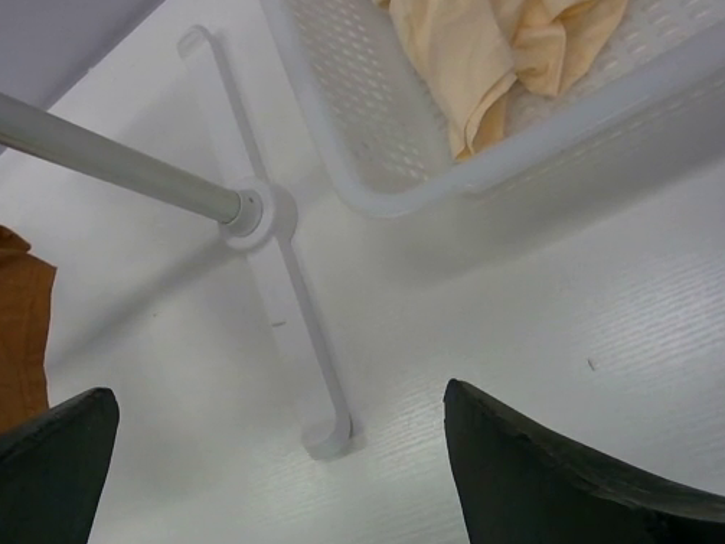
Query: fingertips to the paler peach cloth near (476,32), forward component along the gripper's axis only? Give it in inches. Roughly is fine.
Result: 10 inches
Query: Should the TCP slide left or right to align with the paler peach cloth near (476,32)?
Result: right
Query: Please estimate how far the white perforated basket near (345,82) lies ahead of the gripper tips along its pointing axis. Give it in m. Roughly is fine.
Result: 0.24 metres
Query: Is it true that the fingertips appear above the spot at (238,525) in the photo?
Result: yes
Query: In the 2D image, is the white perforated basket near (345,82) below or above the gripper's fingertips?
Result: above
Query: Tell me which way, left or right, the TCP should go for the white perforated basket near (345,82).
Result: right
